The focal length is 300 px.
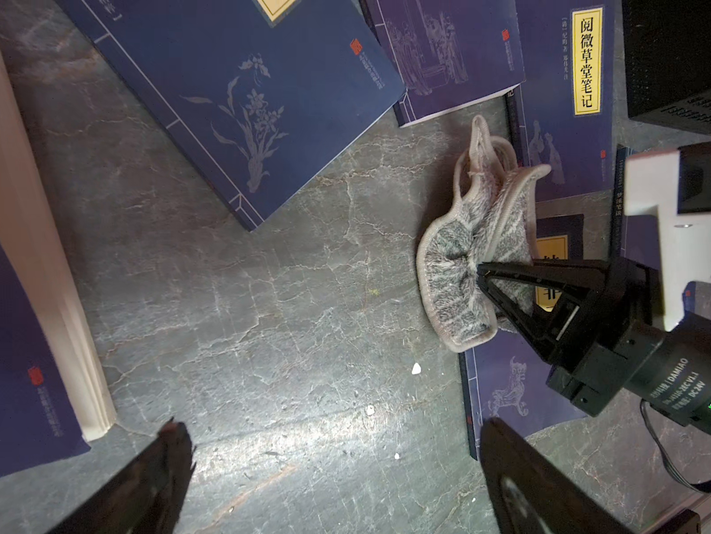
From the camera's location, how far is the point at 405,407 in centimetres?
24.1

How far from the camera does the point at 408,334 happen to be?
24.4cm

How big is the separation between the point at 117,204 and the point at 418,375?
23.4cm

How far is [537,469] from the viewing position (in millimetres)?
75

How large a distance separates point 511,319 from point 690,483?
461mm

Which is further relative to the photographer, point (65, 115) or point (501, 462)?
point (65, 115)

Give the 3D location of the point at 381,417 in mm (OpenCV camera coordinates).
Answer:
(19, 107, 231)

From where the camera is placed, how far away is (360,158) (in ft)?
0.74

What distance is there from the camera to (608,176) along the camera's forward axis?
13.58 inches

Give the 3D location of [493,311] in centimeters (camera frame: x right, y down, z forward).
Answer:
(11.1, 3.4, 25.3)

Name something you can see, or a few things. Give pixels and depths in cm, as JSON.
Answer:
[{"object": "cloth", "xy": [458, 277], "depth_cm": 24.7}]

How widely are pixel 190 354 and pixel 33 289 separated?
3.04 inches

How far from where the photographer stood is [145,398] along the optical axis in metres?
0.16

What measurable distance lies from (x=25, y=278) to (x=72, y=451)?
0.07 metres

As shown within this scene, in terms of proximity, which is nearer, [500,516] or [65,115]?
[500,516]

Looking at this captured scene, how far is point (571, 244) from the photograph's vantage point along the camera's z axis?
0.957ft

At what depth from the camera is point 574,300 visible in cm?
20.0

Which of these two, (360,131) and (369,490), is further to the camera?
(369,490)
